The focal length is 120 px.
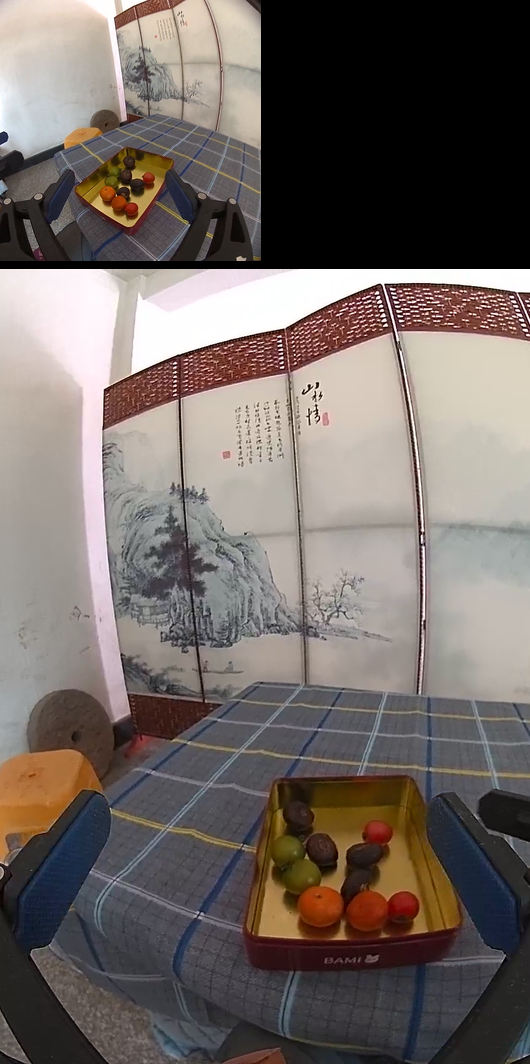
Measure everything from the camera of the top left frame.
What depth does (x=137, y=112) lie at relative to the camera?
1827 millimetres

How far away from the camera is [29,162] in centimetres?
129.0

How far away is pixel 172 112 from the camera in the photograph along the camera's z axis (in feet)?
4.46

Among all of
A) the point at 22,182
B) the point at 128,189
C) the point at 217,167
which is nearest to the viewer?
the point at 128,189

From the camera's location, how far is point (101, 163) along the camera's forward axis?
1.392ft

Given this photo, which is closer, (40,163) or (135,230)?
(135,230)

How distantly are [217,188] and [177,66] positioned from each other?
1201 millimetres

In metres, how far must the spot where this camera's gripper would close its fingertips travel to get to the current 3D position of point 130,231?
0.15

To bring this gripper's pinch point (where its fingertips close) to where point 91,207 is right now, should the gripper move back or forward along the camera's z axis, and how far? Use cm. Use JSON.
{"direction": "forward", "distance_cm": 9.2}

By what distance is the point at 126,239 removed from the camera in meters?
0.18

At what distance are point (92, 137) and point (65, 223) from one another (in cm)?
77.6

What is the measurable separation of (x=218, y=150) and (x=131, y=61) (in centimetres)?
154.5

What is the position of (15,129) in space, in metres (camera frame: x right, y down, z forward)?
(-1.485, -0.030, 1.081)

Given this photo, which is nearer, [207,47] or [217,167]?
[217,167]

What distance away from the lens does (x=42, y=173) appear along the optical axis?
1213mm

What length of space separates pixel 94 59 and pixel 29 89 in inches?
38.67

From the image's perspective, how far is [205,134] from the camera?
1.830 ft

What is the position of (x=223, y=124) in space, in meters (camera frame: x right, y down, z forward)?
(0.743, -0.052, 0.773)

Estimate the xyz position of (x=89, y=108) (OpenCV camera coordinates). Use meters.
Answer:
(-0.594, -0.326, 1.717)

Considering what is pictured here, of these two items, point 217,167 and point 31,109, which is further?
point 31,109

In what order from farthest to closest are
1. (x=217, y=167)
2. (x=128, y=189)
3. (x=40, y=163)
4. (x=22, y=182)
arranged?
(x=40, y=163) → (x=22, y=182) → (x=217, y=167) → (x=128, y=189)

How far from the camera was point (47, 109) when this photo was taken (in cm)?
132.9

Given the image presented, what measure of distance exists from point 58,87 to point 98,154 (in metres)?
1.35

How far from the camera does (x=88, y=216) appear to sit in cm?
23.1

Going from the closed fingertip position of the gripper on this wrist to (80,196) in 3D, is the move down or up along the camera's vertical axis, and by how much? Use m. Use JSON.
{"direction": "down", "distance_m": 0.107}

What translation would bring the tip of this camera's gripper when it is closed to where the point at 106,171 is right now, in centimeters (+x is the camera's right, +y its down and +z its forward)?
(-6.2, 8.2, 23.5)

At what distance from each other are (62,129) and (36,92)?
25.03 inches
